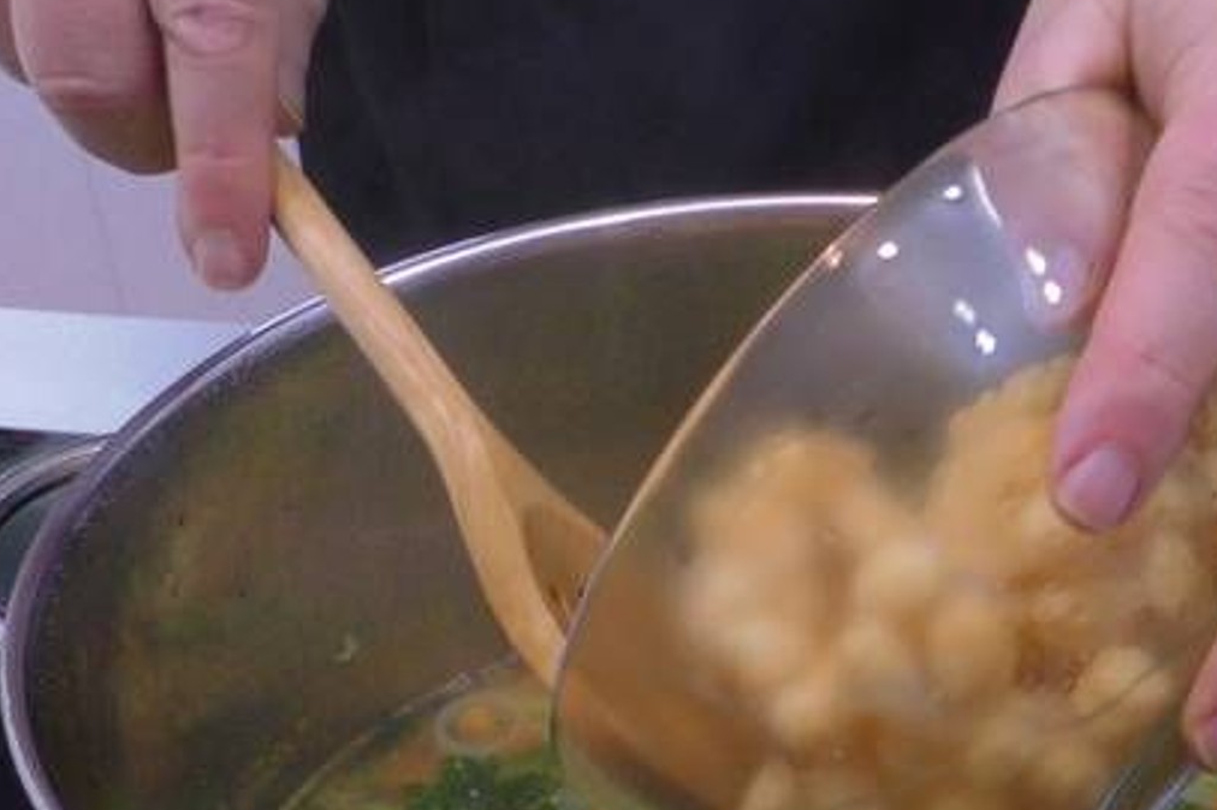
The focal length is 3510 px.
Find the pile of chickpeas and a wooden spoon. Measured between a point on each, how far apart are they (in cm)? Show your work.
Pile of chickpeas: at (954, 643), depth ~ 54.1 cm
Wooden spoon: at (457, 438), depth ~ 64.7 cm
Difference in the image plane ~ 9.4 cm
Depth difference = 64.7 - 54.1 = 10.6 cm
Straight-line distance = sqrt(difference in the image plane**2 + depth difference**2) = sqrt(9.4**2 + 10.6**2) = 14.2 cm
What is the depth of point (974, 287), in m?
0.561
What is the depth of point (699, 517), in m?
0.557
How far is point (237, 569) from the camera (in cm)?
76.2
